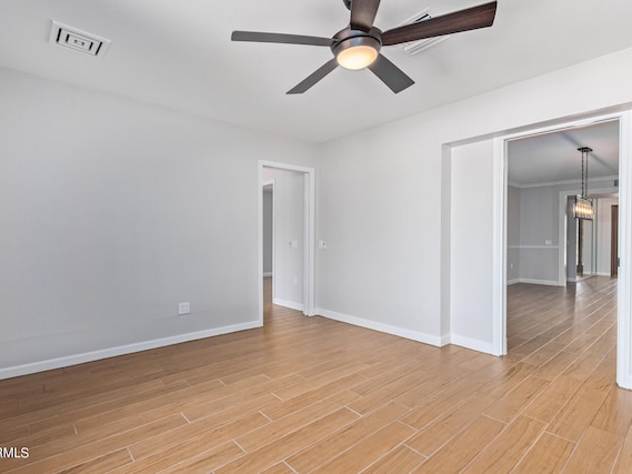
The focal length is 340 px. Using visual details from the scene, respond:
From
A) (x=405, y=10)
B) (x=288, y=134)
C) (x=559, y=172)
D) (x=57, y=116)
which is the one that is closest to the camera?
(x=405, y=10)

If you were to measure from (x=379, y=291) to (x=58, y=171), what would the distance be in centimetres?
358

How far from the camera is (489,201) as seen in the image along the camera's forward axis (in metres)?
3.48

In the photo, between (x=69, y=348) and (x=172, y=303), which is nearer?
(x=69, y=348)

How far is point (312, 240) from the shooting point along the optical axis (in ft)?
16.6

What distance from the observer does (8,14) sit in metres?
2.06

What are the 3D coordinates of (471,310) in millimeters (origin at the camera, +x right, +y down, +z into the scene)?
(1628, 770, 3647)

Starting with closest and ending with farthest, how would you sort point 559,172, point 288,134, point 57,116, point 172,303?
point 57,116, point 172,303, point 288,134, point 559,172

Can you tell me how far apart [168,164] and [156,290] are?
52.8 inches

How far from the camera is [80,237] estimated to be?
309 cm

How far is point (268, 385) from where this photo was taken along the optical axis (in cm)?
269

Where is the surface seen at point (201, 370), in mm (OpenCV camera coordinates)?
(-1006, 1170, 2982)

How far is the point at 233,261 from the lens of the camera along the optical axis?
417cm

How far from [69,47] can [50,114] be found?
82cm

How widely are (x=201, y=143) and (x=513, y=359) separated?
3.94 m

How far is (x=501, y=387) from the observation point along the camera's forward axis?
2.69m

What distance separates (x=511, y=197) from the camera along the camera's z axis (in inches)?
336

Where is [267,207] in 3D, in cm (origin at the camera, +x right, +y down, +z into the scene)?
(-141, -86, 983)

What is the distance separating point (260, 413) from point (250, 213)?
2.56 metres

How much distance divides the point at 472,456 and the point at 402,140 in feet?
10.4

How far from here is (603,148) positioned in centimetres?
530

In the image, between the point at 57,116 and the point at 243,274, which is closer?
the point at 57,116

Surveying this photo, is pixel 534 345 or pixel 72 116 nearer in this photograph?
pixel 72 116
